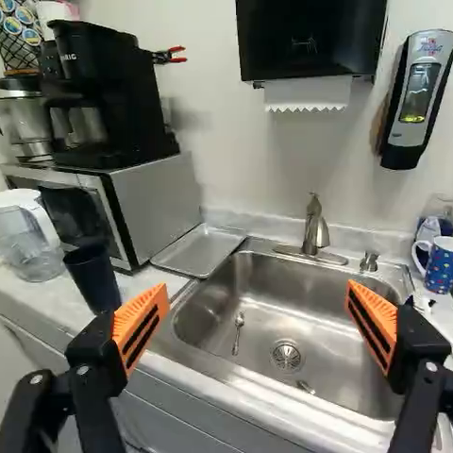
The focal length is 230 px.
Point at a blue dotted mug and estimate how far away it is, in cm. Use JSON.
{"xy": [449, 265], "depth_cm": 56.1}
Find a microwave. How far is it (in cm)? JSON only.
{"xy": [159, 209], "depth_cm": 74.4}
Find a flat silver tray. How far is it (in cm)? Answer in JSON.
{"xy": [199, 249], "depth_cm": 80.6}
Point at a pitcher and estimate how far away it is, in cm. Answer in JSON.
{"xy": [26, 240], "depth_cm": 58.4}
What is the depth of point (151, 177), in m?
0.69
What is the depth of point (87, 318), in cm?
55.9
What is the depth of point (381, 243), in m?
0.74
